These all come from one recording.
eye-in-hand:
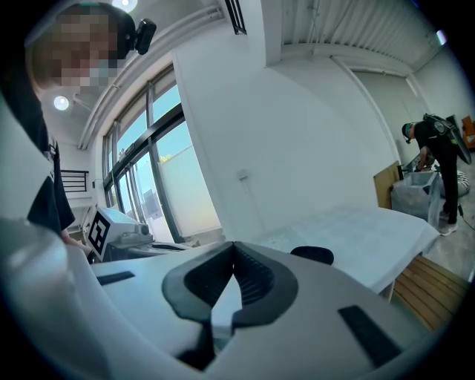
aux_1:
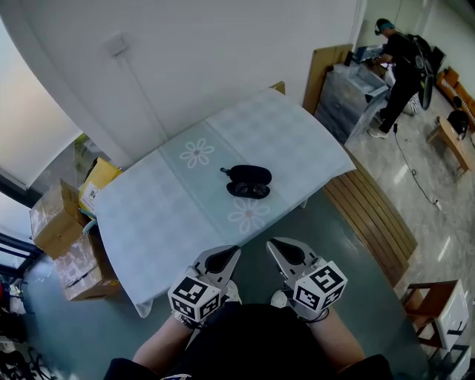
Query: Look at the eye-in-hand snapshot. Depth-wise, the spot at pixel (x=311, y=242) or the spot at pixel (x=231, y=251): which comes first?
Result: the spot at pixel (x=231, y=251)
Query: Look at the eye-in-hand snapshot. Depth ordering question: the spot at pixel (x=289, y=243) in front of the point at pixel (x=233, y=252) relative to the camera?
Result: no
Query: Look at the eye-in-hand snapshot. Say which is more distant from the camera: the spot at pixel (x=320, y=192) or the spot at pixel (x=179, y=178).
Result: the spot at pixel (x=179, y=178)
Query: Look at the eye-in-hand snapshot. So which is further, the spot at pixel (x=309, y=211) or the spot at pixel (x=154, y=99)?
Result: the spot at pixel (x=154, y=99)
